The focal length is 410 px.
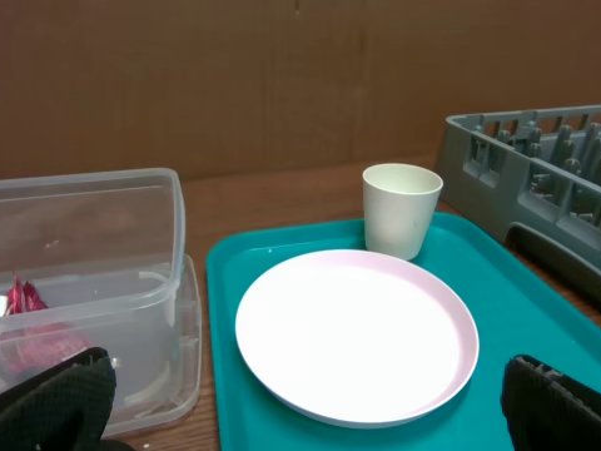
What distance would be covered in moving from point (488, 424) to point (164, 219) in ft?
1.018

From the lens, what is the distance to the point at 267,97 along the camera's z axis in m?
0.584

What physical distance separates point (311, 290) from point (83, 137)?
0.384 metres

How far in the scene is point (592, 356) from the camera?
315mm

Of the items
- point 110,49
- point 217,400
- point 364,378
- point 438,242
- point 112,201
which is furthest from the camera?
point 110,49

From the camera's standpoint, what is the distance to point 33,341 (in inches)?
8.24

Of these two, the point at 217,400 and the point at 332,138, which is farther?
the point at 332,138

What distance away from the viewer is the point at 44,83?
1.642ft

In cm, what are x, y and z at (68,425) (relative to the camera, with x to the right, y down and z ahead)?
(-4.5, 3.9, 8.0)

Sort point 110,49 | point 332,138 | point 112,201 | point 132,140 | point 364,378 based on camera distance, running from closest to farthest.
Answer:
point 364,378 → point 112,201 → point 110,49 → point 132,140 → point 332,138

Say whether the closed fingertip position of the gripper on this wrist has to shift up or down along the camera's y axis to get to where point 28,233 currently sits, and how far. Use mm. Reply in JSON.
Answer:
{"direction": "up", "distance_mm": 27}

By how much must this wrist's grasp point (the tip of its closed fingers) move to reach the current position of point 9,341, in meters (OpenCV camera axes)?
(-0.147, 0.024, 0.110)

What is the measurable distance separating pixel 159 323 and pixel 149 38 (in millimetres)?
415

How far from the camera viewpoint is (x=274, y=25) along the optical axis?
540 mm

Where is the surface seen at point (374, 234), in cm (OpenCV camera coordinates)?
(7.6, 1.0, 41.3)

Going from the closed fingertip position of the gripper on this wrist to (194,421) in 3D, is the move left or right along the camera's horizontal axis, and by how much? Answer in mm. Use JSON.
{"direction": "left", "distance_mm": 71}

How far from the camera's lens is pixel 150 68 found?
20.65 inches

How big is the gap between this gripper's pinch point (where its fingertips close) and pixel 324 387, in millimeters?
208

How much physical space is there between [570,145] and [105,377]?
27.02 inches

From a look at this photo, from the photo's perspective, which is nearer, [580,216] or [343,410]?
[343,410]

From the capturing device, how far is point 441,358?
0.306 metres

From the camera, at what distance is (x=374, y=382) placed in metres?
0.290

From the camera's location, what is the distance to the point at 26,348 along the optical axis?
21.2cm

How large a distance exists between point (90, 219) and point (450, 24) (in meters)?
0.568

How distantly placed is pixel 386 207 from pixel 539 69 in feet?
1.729

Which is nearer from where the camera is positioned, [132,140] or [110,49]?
[110,49]

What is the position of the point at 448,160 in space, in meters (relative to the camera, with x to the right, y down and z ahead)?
(0.200, -0.087, 0.543)
